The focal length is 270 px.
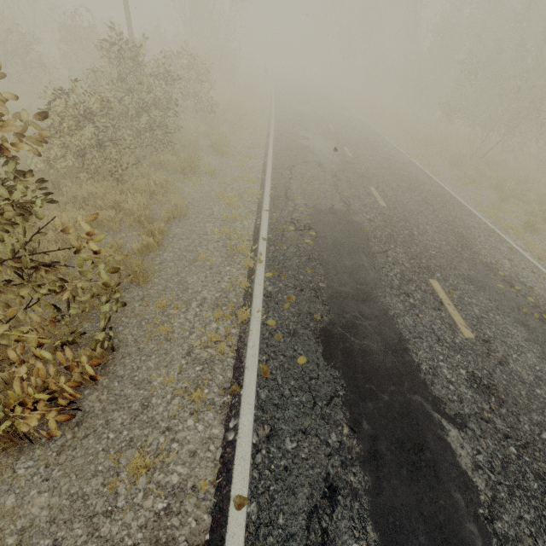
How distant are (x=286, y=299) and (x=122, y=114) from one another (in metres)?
8.74

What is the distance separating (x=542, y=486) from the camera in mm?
3021

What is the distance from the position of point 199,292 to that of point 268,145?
974cm

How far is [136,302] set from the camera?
181 inches

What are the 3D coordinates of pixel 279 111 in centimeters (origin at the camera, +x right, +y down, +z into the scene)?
(45, -1134, 1916)

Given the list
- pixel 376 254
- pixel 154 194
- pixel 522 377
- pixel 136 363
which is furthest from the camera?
pixel 154 194

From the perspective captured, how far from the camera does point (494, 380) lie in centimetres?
402

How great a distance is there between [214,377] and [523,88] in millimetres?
19023

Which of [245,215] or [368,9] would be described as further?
[368,9]

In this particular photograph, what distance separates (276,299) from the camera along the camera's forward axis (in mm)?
4844

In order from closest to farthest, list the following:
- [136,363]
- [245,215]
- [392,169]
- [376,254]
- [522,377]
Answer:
[136,363], [522,377], [376,254], [245,215], [392,169]

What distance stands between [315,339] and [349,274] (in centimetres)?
192

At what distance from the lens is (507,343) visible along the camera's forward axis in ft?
15.3

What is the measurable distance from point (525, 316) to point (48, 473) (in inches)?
304

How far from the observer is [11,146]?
7.47 feet

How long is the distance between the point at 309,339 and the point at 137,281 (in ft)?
10.2

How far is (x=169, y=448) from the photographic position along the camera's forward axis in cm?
307

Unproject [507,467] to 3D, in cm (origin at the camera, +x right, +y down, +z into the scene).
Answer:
(269, 223, 313)

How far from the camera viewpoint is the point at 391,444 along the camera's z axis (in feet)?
10.5

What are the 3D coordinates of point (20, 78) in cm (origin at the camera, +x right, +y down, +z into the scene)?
(-1354, -1044, 1462)

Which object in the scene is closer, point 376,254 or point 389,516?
point 389,516

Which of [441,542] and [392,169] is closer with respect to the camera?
[441,542]

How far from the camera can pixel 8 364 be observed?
3.55 meters
